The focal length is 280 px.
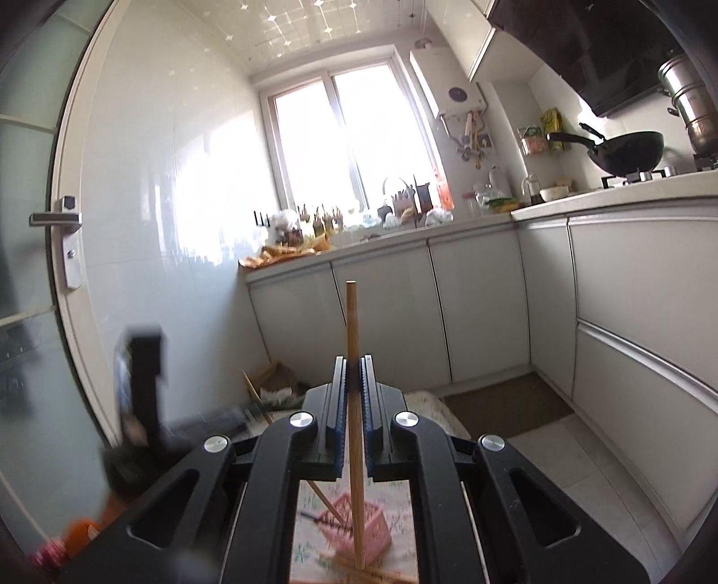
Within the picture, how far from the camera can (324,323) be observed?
115.4cm

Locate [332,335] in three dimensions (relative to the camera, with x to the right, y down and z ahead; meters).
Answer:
(-0.092, 0.161, 1.158)

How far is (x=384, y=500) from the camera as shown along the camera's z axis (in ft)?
1.315

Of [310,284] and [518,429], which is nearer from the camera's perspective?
[518,429]

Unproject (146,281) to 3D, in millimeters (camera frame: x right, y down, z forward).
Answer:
(-574, -43, 605)

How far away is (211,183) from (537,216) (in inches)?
50.25

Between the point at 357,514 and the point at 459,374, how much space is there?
1.150 metres

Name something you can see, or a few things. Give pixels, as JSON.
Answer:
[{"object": "thin stick", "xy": [326, 501]}, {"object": "black frying pan", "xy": [626, 148]}, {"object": "tall shiny metal pot", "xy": [691, 103]}]

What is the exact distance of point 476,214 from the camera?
1.400 meters

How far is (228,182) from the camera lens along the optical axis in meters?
1.138

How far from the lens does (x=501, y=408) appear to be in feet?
3.163

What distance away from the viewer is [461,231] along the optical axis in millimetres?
1025

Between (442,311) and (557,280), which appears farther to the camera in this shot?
(442,311)

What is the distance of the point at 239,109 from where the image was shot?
1316 millimetres

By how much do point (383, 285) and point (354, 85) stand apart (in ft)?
5.083

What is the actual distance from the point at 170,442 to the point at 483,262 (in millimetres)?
1134

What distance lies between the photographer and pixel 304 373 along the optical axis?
120.6 centimetres

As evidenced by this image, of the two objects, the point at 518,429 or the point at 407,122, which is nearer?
the point at 518,429
